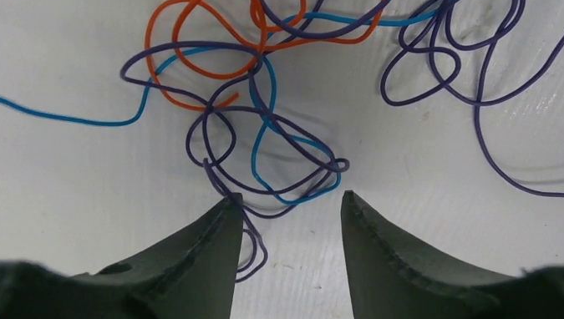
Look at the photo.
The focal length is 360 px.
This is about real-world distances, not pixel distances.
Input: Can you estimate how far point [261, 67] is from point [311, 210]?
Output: The distance is about 7.4cm.
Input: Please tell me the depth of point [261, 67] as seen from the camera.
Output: 14.9cm.
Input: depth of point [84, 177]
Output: The depth is 18.2cm.
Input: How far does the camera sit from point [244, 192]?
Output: About 17.8cm from the camera.
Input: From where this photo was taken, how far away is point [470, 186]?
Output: Point [470, 186] sits about 16.6cm away.
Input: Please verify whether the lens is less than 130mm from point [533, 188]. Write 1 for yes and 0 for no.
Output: 0
